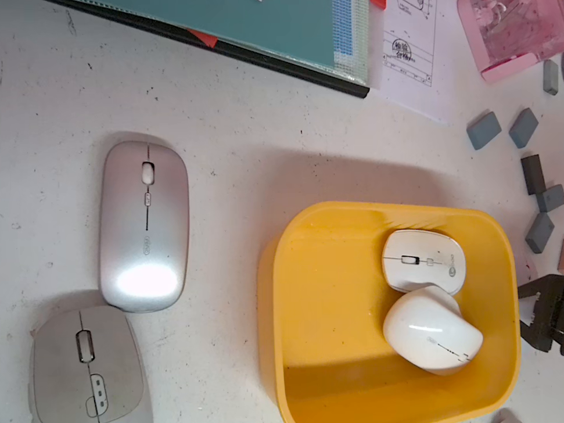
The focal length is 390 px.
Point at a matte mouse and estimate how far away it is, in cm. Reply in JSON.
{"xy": [145, 189], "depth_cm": 26.3}
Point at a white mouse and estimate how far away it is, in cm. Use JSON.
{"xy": [87, 394], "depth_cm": 22.7}
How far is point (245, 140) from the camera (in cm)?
32.2
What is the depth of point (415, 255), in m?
0.36
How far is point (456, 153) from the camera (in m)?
0.43
